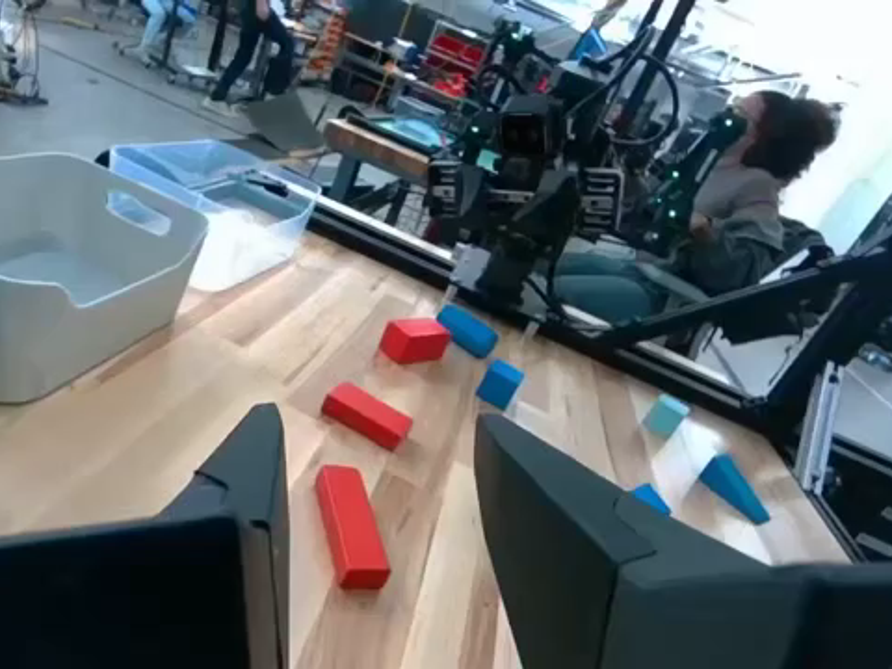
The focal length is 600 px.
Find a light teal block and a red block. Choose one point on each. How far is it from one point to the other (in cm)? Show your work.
Light teal block: pixel (668, 415), depth ≈ 60.6 cm
Red block: pixel (350, 521), depth ≈ 32.2 cm
Offset across the image ≈ 31.1 cm
Depth offset = 60.6 − 32.2 = 28.4 cm
Distance = √(offset across the image² + depth offset²) = √(31.1² + 28.4²) = 42.1 cm
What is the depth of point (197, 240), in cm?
43.3
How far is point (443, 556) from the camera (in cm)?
34.3
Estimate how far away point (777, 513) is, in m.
0.548
